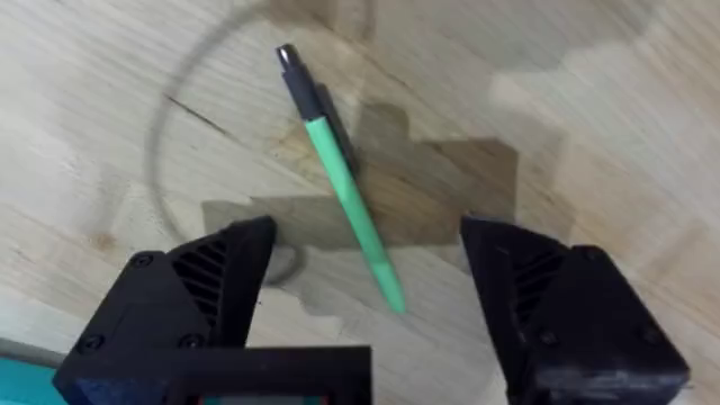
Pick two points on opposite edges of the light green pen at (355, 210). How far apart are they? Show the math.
Real size: about 14.6 cm
Opposite edges: (284, 45), (400, 312)
Size in the image = sqrt((400 - 284)^2 + (312 - 45)^2) = 291 px
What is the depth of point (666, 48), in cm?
18.1
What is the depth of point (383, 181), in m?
0.20
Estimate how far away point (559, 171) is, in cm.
20.1
